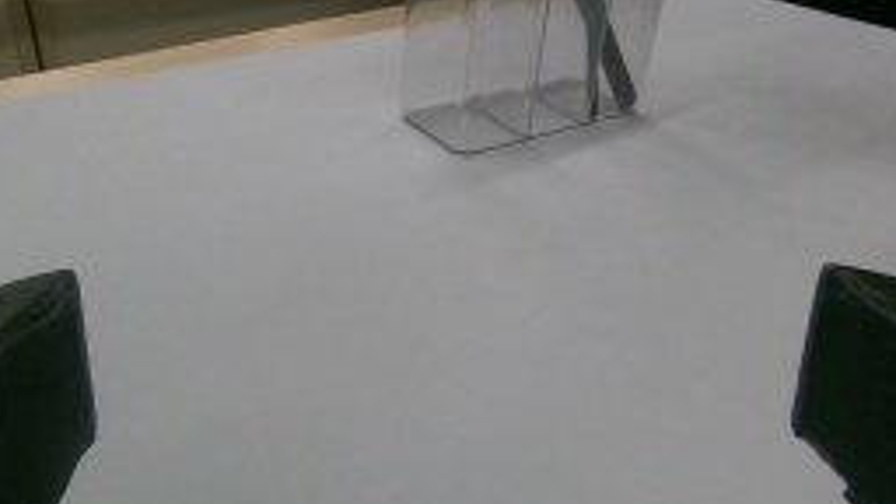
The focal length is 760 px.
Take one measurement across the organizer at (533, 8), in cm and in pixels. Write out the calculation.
True span ≈ 13.2 cm
Edge pixels: (407, 29), (656, 29)
Span in pixels = 656 - 407 = 249 px
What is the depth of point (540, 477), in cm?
21.1
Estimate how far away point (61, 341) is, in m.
0.08
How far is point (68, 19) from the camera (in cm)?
146.4
